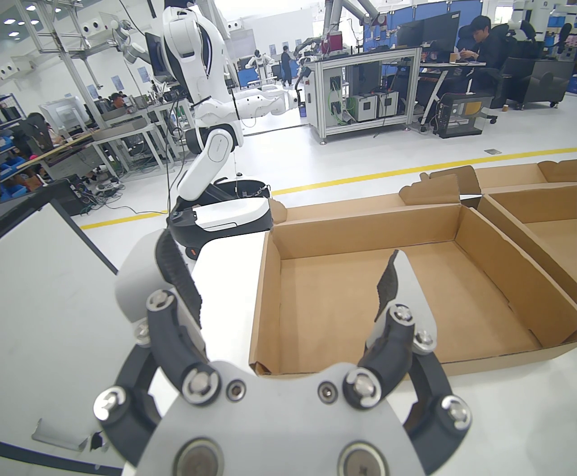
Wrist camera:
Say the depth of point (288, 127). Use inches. Point (288, 127) sits 145.0 in from the camera.
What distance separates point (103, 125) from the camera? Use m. The depth of point (103, 125) is 3.135 m.
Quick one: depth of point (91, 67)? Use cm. From where the picture was taken, point (91, 67) is about 384.1 cm away.
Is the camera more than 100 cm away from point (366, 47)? Yes
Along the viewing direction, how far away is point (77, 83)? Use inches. From the viewpoint of this photo, point (77, 83) is 119.7 in away.
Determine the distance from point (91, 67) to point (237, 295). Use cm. Point (91, 67) and point (237, 295) are 617.1 cm apart.
